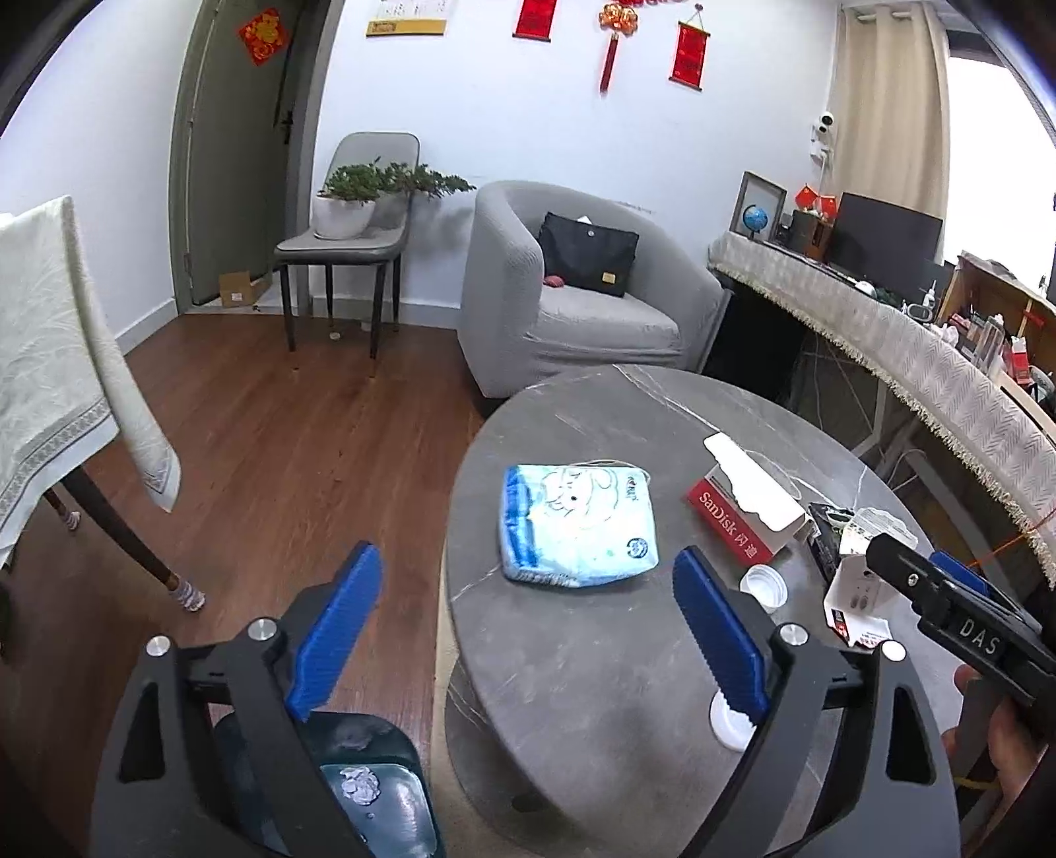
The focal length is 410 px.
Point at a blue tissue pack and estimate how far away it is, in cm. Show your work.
Position in the image: (573, 525)
Opposite edges: (578, 587), (579, 465)
Apparent size = √((579 - 578)² + (587 - 465)²) = 122 px
True size ≈ 6.0 cm
Distance from the camera = focal length × true size / apparent size = 410 × 6.0 / 122 = 20.2 cm
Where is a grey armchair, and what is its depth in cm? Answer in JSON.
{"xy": [522, 332], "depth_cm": 97.9}
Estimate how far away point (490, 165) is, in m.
1.283
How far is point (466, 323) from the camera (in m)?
1.199
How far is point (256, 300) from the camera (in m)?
1.666
